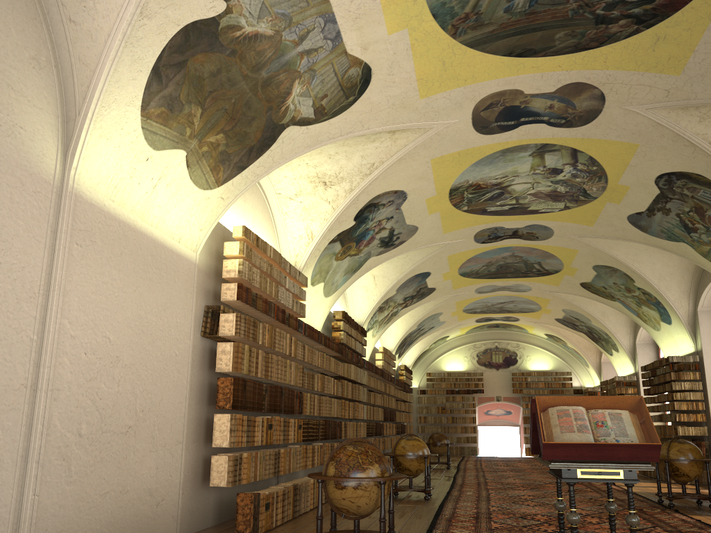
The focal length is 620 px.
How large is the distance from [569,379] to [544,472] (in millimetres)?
14731

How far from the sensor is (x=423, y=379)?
125 feet

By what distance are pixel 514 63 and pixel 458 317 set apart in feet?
75.0

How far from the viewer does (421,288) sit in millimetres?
23442

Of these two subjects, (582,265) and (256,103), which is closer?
(256,103)

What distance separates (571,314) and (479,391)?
379 inches

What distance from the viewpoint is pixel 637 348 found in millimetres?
26858

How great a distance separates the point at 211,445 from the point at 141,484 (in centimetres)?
231

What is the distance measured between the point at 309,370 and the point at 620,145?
29.3 ft

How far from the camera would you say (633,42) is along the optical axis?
9510mm

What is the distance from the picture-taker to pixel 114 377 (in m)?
7.27

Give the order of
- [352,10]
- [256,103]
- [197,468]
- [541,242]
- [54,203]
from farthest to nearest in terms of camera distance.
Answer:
[541,242], [197,468], [256,103], [352,10], [54,203]

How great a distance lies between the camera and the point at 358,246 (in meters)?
15.9

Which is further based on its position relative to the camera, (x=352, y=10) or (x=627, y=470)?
(x=352, y=10)

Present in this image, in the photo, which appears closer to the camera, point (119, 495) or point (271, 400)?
point (119, 495)

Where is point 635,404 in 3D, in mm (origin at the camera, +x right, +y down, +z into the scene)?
(3312, 1492, 7277)

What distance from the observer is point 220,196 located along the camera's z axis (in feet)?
31.5

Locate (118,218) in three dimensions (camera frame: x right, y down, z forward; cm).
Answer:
(-287, -73, 746)

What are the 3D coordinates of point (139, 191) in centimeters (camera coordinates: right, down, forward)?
(-273, -111, 780)

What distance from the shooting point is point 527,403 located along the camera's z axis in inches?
1411

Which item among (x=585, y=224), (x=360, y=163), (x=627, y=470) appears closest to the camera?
(x=627, y=470)

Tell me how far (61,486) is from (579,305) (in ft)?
78.9

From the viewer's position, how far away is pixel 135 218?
7836mm
